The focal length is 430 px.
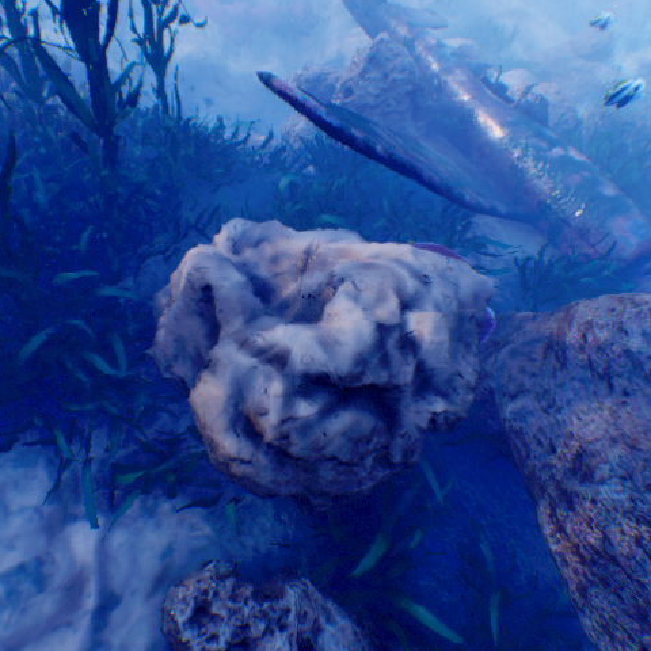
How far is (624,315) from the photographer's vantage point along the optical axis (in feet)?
15.0

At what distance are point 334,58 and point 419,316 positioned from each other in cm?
1566

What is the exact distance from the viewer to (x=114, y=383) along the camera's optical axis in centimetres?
506

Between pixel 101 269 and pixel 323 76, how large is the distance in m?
7.42

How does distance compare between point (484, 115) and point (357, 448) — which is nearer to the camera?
point (357, 448)

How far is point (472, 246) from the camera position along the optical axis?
7206 millimetres

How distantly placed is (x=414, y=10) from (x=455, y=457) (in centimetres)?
1284

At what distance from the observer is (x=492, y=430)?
5181 millimetres

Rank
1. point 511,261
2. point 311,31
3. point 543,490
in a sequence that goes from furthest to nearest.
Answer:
point 311,31 > point 511,261 > point 543,490

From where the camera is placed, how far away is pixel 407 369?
3.49m

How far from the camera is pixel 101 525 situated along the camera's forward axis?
171 inches

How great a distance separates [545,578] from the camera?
4.88 meters

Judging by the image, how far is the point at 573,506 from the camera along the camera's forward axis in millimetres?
3910

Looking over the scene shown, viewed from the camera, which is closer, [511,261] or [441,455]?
[441,455]

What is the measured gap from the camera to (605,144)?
10994mm

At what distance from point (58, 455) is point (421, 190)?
301 inches

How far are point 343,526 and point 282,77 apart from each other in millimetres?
16408

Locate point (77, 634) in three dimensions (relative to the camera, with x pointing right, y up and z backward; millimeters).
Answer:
(-2128, -2612, -3819)

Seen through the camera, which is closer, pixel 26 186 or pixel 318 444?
pixel 318 444

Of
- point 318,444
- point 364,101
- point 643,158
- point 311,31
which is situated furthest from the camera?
point 311,31

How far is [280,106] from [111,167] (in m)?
13.9

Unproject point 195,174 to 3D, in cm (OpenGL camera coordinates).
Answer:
(-218, 256, -694)

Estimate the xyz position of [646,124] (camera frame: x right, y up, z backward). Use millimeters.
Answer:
(9218, 5883, -12735)
